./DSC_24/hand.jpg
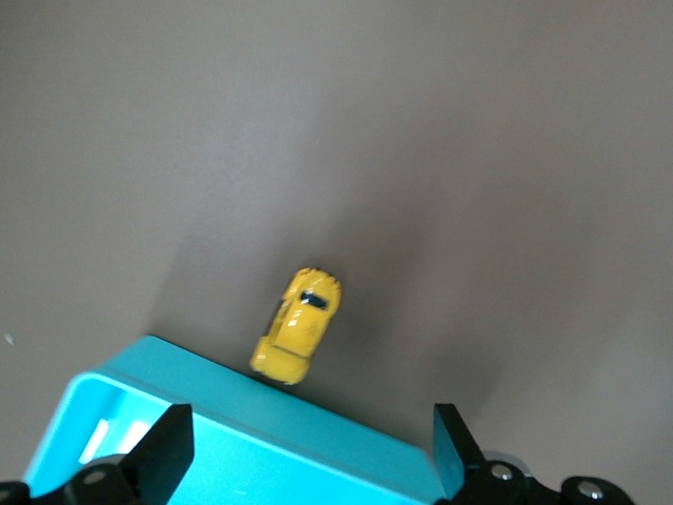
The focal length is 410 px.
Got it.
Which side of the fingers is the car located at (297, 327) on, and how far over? Best guess: 1.0 inches left.
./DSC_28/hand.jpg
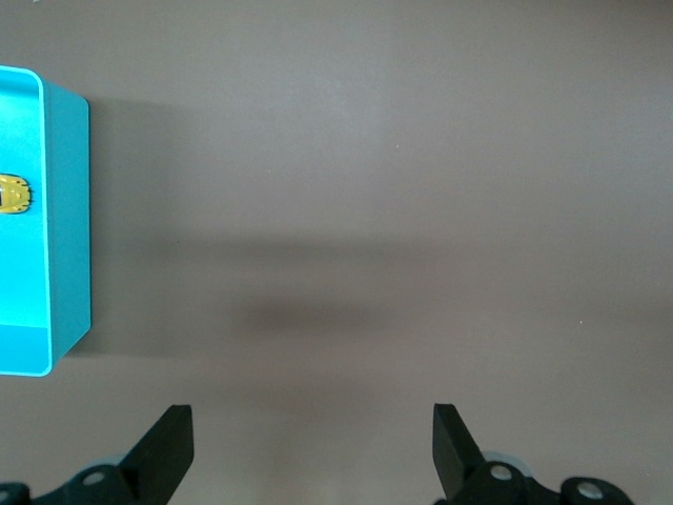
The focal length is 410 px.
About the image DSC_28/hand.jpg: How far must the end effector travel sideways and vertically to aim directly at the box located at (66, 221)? Shift it 11.7 inches left and 3.0 inches up.
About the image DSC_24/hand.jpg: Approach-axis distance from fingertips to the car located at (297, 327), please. 6.8 inches along the approach axis.
